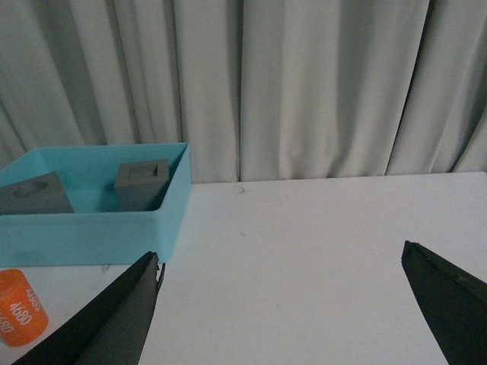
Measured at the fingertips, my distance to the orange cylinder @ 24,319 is 14.9 inches.
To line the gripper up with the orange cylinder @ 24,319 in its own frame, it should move 10.2 inches to the left and 9.2 inches down.
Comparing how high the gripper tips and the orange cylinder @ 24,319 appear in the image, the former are higher.
